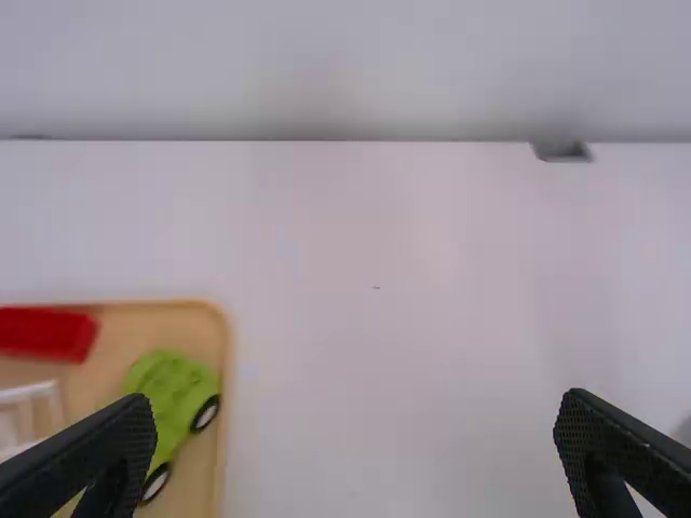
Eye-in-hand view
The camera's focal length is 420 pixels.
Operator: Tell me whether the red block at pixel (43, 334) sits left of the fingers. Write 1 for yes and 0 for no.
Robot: 1
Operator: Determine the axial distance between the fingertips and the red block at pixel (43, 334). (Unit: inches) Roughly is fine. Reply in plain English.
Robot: Along the tool axis, the red block at pixel (43, 334) sits beyond the tool tip by 7 in.
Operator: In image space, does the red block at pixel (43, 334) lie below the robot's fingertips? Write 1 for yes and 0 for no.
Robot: 0.
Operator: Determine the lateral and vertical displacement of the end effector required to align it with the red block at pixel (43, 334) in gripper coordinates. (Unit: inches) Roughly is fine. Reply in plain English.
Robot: Aligning the claw with the red block at pixel (43, 334) in the gripper's frame takes 9 in to the left and 4 in down.
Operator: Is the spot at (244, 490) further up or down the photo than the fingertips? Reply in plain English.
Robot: In the photo, the spot at (244, 490) appears further down.
